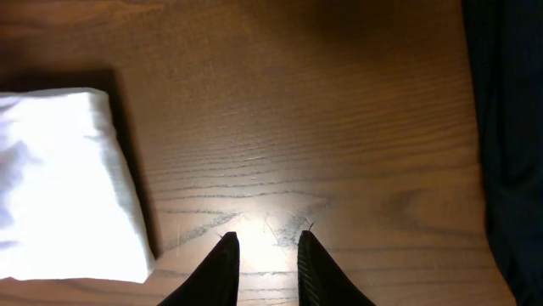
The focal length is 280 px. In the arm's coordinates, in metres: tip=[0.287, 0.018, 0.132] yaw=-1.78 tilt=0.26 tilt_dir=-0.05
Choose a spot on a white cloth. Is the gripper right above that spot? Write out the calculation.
White cloth: pixel (74, 236)
Where the gripper would land: (276, 164)
Error right in the picture ≈ -0.194 m
Error up in the picture ≈ -0.076 m
Picture right, in the arm's axes = (cos(yaw), sin(yaw)) = (cos(-1.78), sin(-1.78)) = (-0.208, -0.978)
Picture up, in the arm's axes = (-sin(yaw), cos(yaw)) = (0.978, -0.208)
Move = error right · picture right + error up · picture up = -0.194 · (-0.208, -0.978) + (-0.076) · (0.978, -0.208) = (-0.034, 0.206) m
New position = tip + move = (0.287, 0.018) + (-0.034, 0.206) = (0.253, 0.224) m
Length of the move = √((-0.034)² + 0.206²) = 0.209 m
Lined up (within 0.02 m)? 0.209 ≥ 0.02, so no
